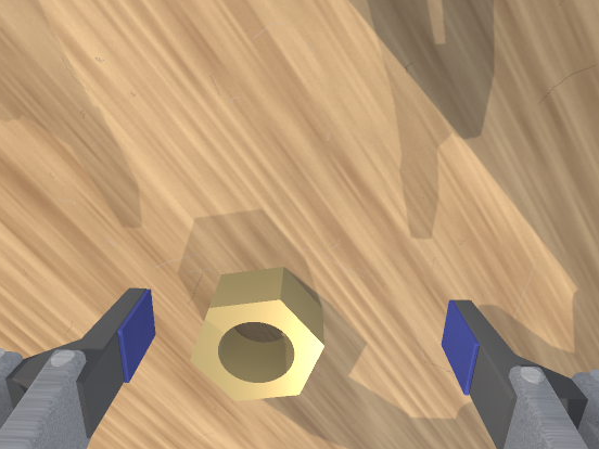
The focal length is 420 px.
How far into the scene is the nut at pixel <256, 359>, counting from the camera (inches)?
about 6.0 inches
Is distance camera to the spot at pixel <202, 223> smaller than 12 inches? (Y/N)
Y
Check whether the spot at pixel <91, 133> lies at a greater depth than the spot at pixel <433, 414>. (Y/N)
N
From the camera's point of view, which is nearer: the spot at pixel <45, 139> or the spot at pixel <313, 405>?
the spot at pixel <45, 139>
